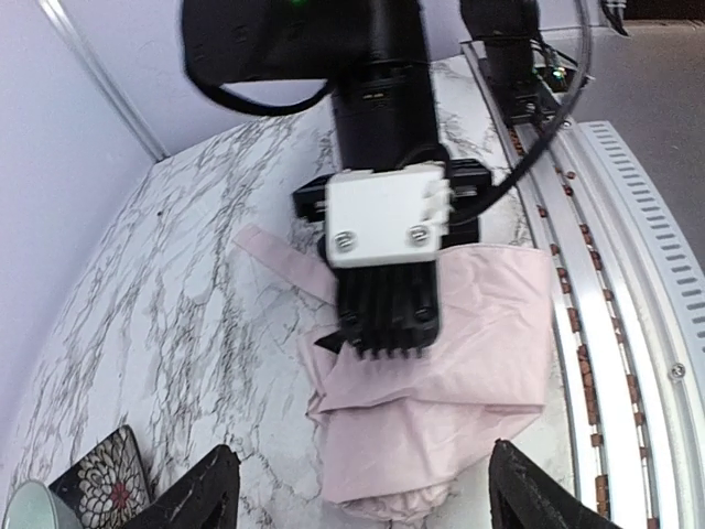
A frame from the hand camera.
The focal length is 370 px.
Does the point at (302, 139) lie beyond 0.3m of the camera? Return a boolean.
true
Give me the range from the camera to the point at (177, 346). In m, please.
0.340
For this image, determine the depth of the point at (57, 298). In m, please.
0.528
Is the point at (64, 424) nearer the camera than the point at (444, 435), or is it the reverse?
point at (444, 435)
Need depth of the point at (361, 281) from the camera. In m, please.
0.124
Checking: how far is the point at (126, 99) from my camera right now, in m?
0.686
